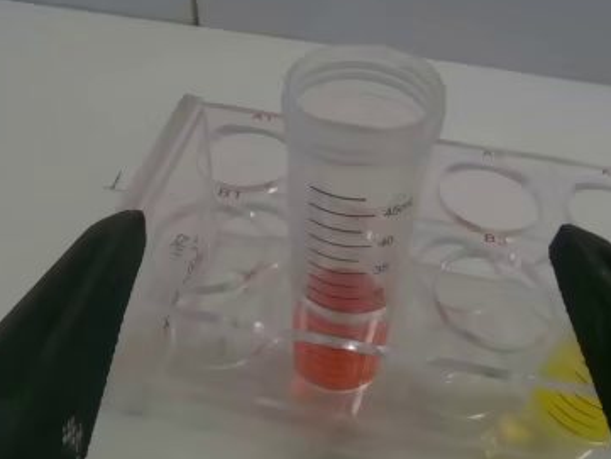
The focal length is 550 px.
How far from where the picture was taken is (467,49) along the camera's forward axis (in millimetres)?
337

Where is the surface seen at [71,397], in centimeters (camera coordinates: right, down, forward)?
(-3.6, 2.6, 8.3)

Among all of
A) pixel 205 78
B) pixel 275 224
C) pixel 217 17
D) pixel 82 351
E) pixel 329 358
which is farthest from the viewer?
pixel 217 17

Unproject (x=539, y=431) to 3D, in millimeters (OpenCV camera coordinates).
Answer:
(78, 67, 181)

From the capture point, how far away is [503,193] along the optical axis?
25.5 centimetres

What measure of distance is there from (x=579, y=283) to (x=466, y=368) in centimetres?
8.4

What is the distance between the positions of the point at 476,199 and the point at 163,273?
143 millimetres

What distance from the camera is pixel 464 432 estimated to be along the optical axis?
183 mm

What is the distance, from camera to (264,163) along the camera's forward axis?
0.899 ft

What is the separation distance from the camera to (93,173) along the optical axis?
26.3 cm

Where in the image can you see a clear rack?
[207,315]

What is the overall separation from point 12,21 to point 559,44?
0.34 metres

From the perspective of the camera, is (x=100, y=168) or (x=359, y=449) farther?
(x=100, y=168)

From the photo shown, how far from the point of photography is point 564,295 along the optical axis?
0.374ft

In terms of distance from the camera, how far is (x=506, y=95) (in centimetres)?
32.2

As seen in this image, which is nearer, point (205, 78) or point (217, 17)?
point (205, 78)

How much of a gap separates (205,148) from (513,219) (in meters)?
0.15

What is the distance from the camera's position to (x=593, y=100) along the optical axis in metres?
0.33
